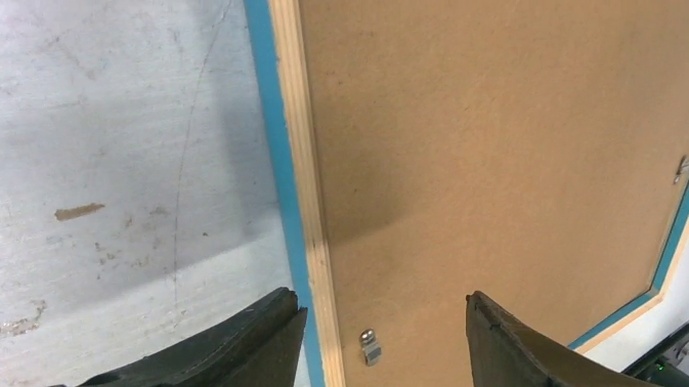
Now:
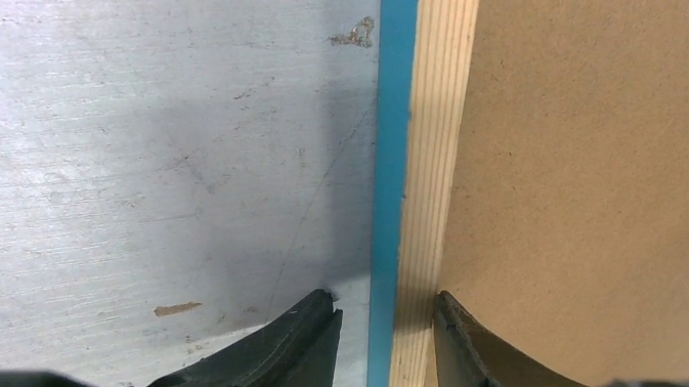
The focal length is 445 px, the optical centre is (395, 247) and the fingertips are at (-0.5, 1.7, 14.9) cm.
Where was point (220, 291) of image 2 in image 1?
[122, 190]
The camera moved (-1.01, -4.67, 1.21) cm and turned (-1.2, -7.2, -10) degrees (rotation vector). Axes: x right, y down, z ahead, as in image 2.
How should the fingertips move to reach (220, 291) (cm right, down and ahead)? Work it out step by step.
In image 1: (122, 190)
Lens distortion: small
Corrected for the turn = (122, 190) rotated by (1.2, 7.2, 10) degrees = (206, 145)
Parallax in y = 145 - 291 = -146 px
Pixels from centre = 145 - 247 = -102 px
Depth = (focal length · move down - pixels from centre · move ahead) / parallax = (445 · (-4.67) - (-102) · 1.21) / (-146) = (-2078.15 - (-123.42)) / (-146) = -1954.73 / (-146) = 13.4 cm
Right of the camera = (x - centre x) · depth / focal length = (220 - 395) · 13.4 / 445 = -5.3 cm
Down from the camera = (y - centre y) · depth / focal length = (291 - 247) · 13.4 / 445 = 1.3 cm
Offset = (right, down, depth) - fingertips = (-5.3, 1.3, 13.4) - (-0.5, 1.7, 14.9) = (-4.8, -0.4, -1.5) cm
Between the fingers? maybe
